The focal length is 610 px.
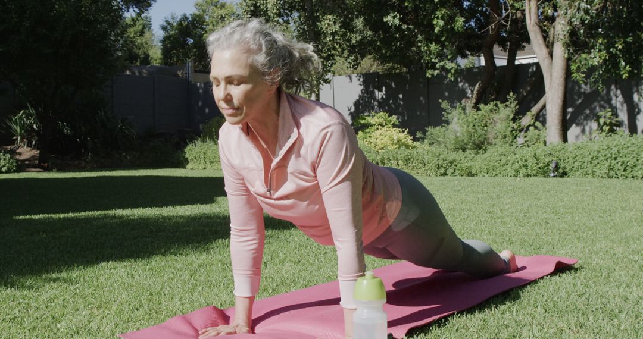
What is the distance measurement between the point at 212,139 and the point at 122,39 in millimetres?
4035

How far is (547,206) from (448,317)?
5.20 metres

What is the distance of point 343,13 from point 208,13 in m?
34.9

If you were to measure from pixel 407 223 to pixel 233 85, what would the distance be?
116cm

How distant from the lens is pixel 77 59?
51.3 feet

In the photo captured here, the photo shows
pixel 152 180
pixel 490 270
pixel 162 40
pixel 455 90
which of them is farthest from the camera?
pixel 162 40

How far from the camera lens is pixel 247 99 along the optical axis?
97.0 inches

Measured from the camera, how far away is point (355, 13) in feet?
59.7

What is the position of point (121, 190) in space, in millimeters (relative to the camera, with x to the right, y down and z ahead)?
(-3553, 376, 10805)

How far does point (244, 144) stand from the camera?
274 centimetres

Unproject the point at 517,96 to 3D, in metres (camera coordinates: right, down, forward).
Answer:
(5.23, -1.94, 16.19)

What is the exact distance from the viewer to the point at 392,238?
307 centimetres

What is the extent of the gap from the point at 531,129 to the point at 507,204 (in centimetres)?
706

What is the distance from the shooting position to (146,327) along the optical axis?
321cm

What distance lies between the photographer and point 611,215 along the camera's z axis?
22.5 feet

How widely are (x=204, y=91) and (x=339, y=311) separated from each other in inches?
784

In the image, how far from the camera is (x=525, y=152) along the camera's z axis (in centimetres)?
1257

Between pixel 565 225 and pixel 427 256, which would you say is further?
pixel 565 225

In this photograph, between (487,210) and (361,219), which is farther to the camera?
(487,210)

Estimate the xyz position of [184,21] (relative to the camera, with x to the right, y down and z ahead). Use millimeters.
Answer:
(-11149, -12068, 49344)

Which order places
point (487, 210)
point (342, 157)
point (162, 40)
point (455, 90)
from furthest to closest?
point (162, 40) → point (455, 90) → point (487, 210) → point (342, 157)

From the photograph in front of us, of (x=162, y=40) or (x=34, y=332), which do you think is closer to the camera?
(x=34, y=332)

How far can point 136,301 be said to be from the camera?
3.68 m
